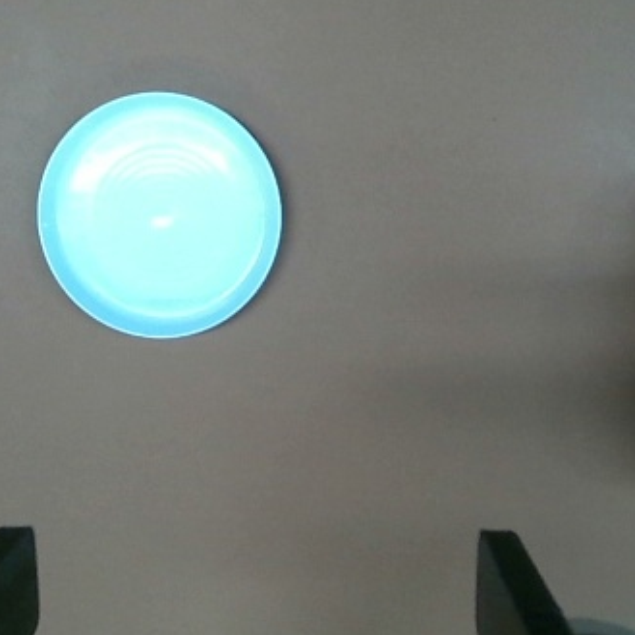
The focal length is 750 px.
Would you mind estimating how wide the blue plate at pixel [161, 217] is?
Around 0.187 meters across.

